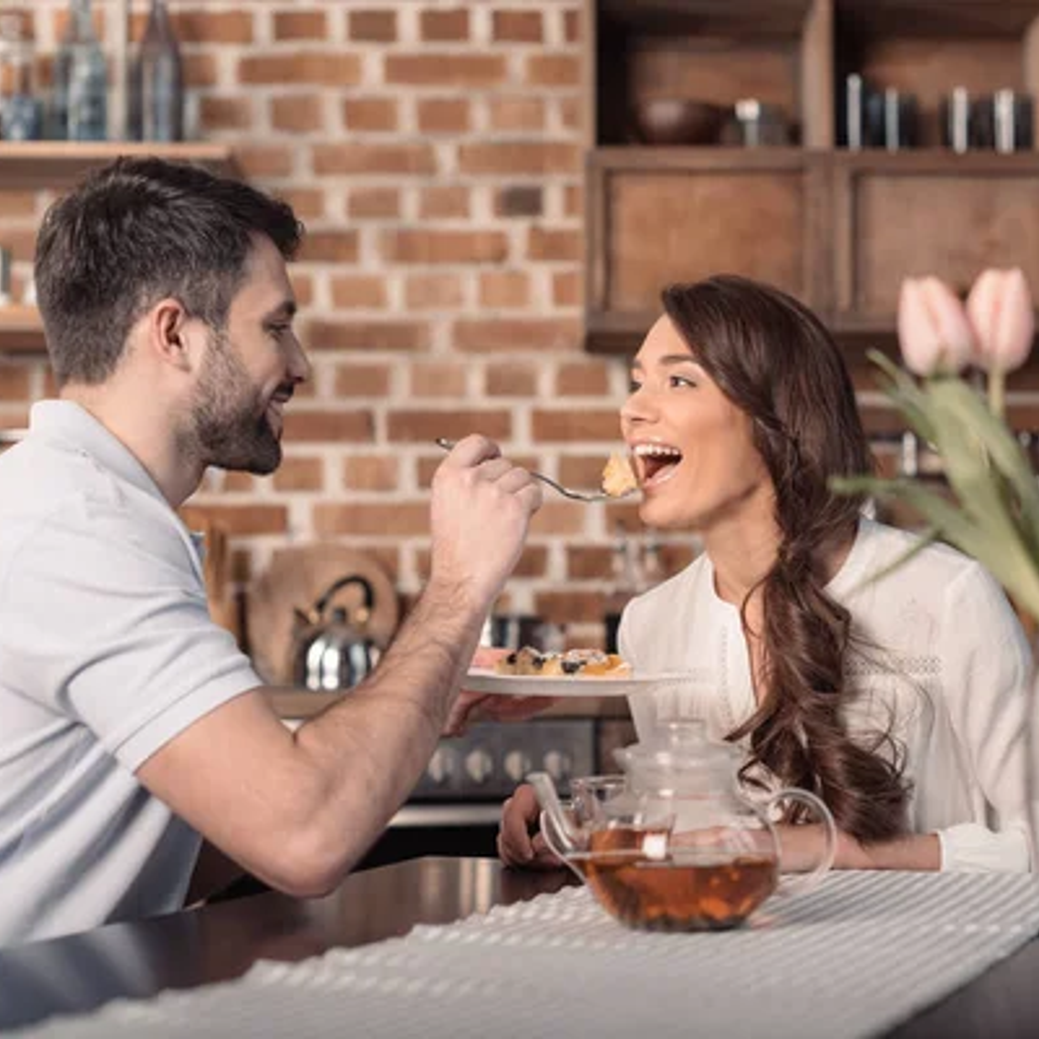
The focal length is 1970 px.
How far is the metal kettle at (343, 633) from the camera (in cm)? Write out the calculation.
Edge pixels: (342, 577), (342, 691)
Real size ≈ 20.0 cm
Size in the image = 691 - 577 = 114 px
Distance from the camera = focal length × real size / size in the image = 1970 × 20.0 / 114 = 345.6 cm
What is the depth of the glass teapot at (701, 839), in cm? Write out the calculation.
Edge pixels: (540, 826), (836, 826)
Real size ≈ 19.7 cm
Size in the image = 836 - 540 = 296 px
Distance from the camera = focal length × real size / size in the image = 1970 × 19.7 / 296 = 131.1 cm
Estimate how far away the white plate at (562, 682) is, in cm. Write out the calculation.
Edge pixels: (464, 678), (682, 682)
Real size ≈ 21.3 cm
Size in the image = √((682 - 464)² + (682 - 678)²) = 218 px
Distance from the camera = focal length × real size / size in the image = 1970 × 21.3 / 218 = 192.5 cm
